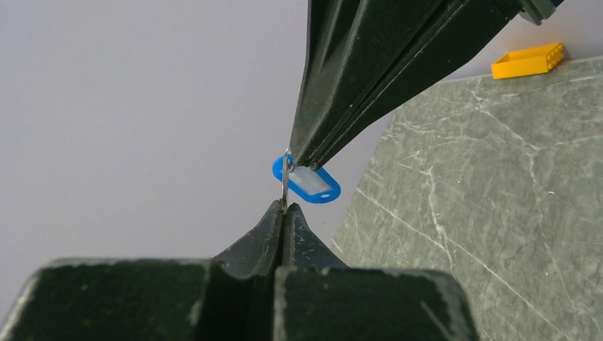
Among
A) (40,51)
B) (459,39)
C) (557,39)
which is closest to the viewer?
(459,39)

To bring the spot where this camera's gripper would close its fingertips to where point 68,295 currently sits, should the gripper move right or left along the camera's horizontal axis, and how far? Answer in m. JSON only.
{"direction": "left", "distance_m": 0.018}

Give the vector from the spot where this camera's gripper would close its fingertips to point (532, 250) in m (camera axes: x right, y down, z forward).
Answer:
(0.360, 0.101, 0.313)

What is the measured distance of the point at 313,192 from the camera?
0.162 meters

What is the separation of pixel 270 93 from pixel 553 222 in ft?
1.840

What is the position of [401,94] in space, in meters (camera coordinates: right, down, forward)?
(0.036, -0.028, 0.109)

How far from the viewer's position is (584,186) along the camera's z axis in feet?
1.490

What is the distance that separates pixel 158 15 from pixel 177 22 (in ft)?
0.110

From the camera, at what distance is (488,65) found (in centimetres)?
69.6

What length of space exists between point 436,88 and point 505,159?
0.972ft

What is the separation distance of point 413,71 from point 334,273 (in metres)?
0.089

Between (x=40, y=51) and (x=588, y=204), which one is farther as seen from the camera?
(x=40, y=51)

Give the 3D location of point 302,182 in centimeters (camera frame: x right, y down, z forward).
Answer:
(0.1, 0.5, 15.6)

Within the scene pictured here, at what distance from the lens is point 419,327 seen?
30 mm

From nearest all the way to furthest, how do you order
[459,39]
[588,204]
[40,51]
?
[459,39], [588,204], [40,51]

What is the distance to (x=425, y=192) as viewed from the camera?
659 mm

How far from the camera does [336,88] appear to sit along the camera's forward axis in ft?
0.331

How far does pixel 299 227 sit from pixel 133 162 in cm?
55.8

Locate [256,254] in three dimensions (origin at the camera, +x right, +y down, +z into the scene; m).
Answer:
(-0.012, 0.022, 0.084)

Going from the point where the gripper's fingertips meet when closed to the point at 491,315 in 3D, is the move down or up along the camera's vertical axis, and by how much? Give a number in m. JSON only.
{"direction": "down", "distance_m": 0.200}

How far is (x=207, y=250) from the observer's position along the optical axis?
0.657m

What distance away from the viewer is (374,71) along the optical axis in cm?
9.9

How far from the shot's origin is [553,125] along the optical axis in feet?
1.730

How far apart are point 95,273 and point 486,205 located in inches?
24.70

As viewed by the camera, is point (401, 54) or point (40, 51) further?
point (40, 51)

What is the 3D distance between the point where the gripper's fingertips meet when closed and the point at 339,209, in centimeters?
68.1

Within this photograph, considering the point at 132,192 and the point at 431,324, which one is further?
the point at 132,192
